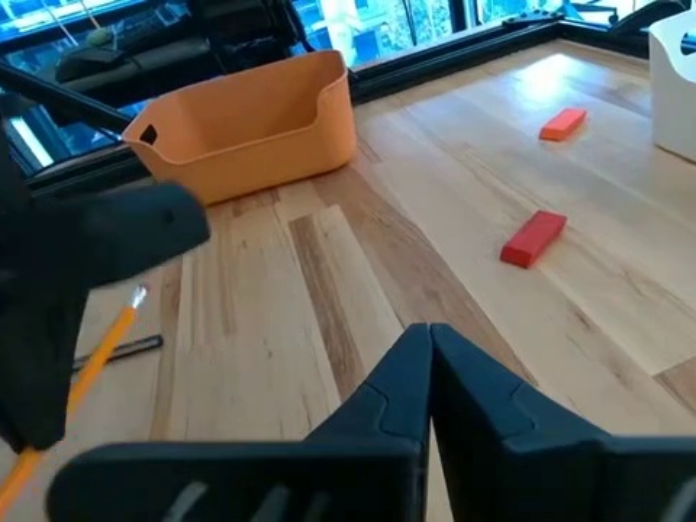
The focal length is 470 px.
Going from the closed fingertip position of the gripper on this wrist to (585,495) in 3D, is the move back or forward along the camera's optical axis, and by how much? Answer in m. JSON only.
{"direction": "back", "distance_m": 0.070}

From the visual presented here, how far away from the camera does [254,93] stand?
515 mm

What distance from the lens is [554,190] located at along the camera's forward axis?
32.7cm

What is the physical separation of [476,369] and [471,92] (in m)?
0.505

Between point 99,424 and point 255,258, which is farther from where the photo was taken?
point 255,258

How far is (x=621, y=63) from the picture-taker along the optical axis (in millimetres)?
481

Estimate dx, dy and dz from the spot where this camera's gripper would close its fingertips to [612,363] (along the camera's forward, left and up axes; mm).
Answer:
(98, -102, -29)

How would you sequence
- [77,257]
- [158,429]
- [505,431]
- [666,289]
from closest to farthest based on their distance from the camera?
1. [505,431]
2. [77,257]
3. [666,289]
4. [158,429]

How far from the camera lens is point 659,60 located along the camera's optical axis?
11.81 inches

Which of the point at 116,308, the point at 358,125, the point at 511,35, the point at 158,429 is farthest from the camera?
the point at 511,35

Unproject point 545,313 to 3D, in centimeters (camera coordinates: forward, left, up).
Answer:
(24.0, -10.5, -2.8)

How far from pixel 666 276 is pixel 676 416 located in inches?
3.47

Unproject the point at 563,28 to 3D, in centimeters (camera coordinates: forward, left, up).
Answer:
(58.7, -28.1, 30.3)

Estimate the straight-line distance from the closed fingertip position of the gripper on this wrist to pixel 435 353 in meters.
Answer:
0.021

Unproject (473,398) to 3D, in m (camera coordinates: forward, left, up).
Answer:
(0.068, -0.019, -0.020)

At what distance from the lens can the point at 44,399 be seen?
18.7cm

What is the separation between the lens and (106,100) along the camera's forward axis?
844 millimetres

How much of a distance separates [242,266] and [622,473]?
13.35 inches

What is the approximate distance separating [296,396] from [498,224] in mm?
174

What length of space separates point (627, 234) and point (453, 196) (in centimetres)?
12.7

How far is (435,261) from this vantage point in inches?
11.78

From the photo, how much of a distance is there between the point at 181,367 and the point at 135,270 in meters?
0.124

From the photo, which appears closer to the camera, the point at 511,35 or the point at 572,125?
the point at 572,125

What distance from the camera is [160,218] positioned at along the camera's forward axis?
0.596 ft

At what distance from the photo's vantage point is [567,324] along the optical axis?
23.1 centimetres

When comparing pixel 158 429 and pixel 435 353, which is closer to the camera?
pixel 435 353

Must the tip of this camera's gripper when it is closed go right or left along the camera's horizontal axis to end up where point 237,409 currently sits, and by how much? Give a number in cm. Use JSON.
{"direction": "left", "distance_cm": 7.7}
